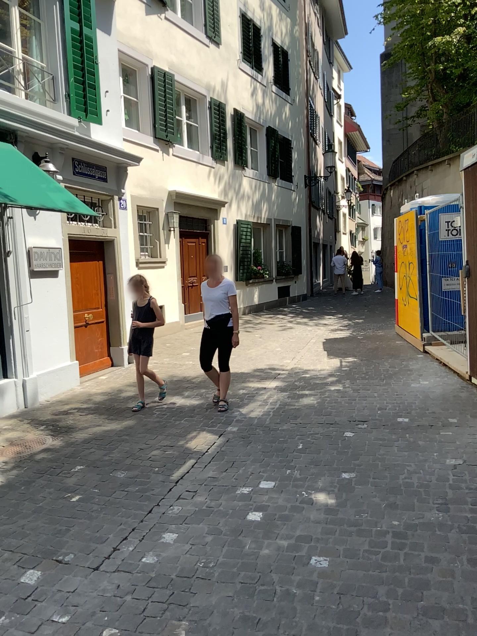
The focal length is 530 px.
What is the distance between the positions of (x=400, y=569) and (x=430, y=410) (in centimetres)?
263

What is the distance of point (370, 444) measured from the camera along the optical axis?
4.26 meters

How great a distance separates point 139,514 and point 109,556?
1.54 ft

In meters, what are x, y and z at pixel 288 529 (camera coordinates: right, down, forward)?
(0.28, 1.23, 3.05)

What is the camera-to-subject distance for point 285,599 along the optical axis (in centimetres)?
244

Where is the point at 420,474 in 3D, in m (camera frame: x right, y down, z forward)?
(1.23, 1.08, 3.62)

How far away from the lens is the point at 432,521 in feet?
9.80

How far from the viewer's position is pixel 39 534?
313 centimetres

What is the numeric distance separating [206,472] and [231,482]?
10.8 inches

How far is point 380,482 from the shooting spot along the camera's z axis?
3.56 meters

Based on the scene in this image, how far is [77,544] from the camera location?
302cm

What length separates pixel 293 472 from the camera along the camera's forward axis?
3.85 m

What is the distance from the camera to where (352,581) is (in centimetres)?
252

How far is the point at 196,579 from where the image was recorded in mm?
2639

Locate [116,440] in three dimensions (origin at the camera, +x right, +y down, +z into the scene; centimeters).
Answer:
(-109, 109, 468)
